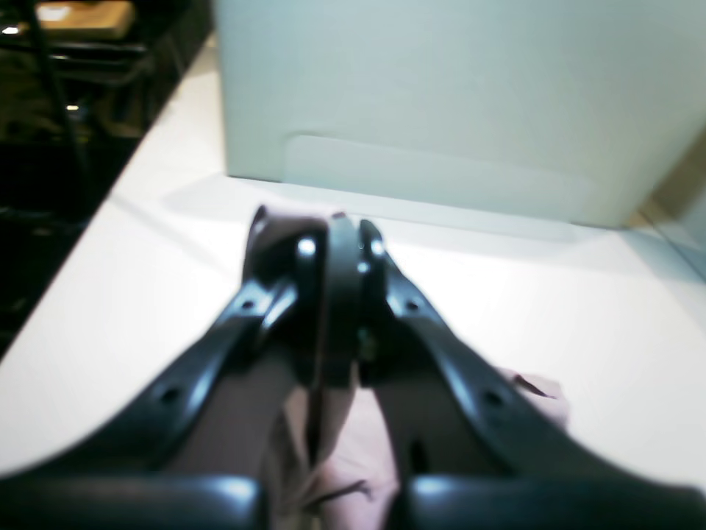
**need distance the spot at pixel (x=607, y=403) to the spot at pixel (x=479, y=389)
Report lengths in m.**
0.557 m

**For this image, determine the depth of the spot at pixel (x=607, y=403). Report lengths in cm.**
51.2 cm

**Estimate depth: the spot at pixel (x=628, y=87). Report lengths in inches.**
23.1 in

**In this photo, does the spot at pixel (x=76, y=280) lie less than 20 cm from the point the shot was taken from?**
no

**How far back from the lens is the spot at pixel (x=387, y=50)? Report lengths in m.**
0.551 m

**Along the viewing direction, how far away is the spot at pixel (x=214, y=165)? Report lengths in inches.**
28.2 in

